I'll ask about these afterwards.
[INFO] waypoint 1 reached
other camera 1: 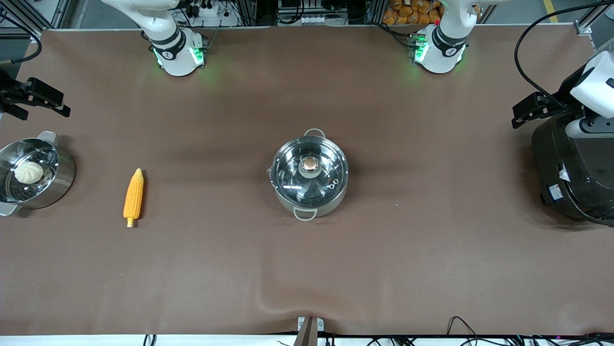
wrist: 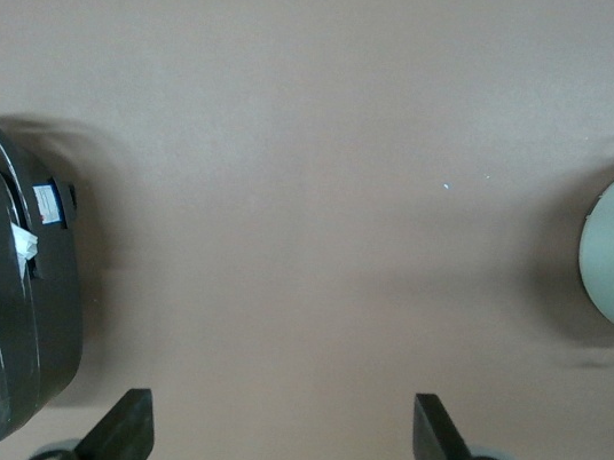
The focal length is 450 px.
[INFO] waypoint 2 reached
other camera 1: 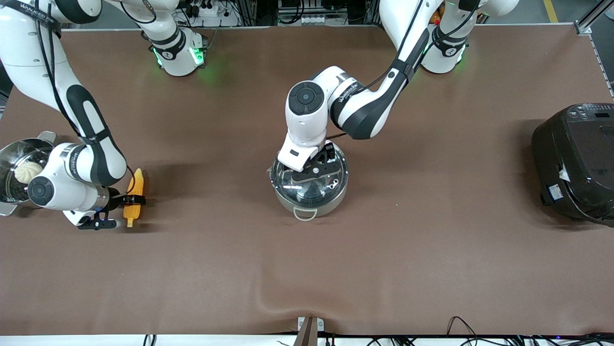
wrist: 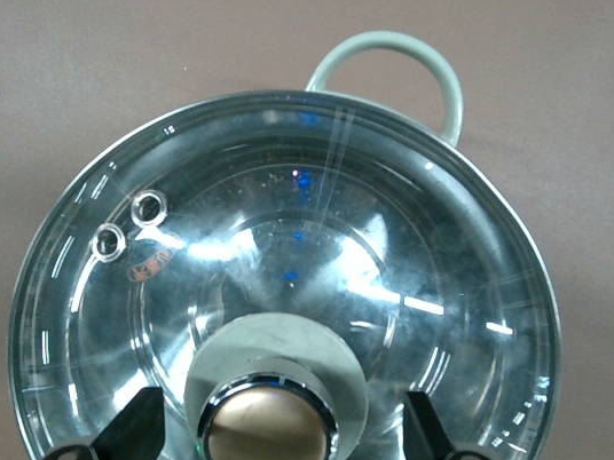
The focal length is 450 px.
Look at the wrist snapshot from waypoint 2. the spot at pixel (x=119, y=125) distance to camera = 12.5 inches
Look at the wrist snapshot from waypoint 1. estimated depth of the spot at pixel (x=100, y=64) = 22.9 inches
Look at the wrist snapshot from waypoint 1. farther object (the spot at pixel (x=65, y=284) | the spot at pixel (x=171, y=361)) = the spot at pixel (x=171, y=361)
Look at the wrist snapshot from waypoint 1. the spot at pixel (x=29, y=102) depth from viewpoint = 23.2 inches
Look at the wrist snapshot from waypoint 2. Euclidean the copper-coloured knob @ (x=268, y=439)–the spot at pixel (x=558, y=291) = 10.9 inches
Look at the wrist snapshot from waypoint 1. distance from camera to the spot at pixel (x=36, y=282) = 18.8 inches
